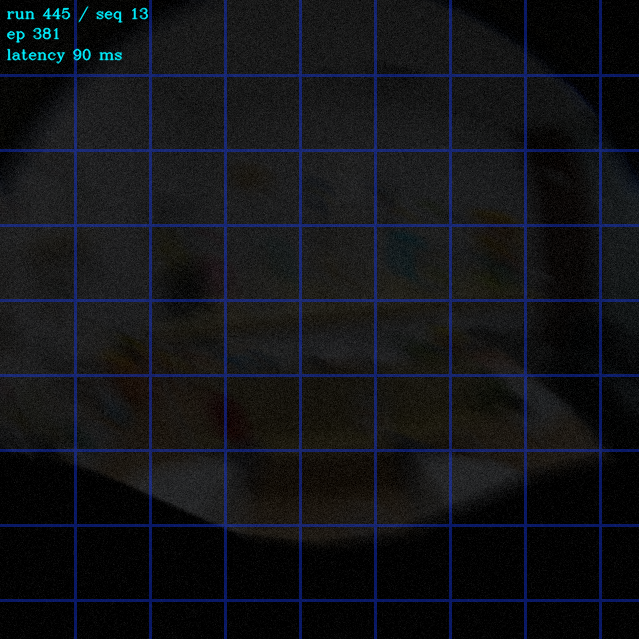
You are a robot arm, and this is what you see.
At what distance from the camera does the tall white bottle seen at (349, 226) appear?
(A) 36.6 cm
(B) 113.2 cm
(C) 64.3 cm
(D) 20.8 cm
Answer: (D)
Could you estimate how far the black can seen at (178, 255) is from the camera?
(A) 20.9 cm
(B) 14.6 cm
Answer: (A)
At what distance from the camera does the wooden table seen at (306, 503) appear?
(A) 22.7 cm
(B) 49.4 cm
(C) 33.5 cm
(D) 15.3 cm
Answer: (C)
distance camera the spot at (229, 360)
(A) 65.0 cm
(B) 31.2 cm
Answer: (A)
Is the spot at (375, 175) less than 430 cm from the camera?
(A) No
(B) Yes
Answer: (B)
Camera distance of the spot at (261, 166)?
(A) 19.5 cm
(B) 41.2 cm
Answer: (A)
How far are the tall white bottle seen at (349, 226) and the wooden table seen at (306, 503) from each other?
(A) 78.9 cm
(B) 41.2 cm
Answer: (B)
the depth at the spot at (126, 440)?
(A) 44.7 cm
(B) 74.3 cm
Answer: (A)
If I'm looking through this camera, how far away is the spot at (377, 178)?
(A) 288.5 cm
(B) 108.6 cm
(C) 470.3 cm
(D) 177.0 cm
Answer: (D)
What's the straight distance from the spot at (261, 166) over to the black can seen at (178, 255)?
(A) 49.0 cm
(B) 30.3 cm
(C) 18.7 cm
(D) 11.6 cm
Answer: (D)
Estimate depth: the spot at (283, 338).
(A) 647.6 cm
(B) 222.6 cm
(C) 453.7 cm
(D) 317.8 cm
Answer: (B)
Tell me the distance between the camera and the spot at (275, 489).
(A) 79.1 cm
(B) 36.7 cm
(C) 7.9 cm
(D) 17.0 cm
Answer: (B)
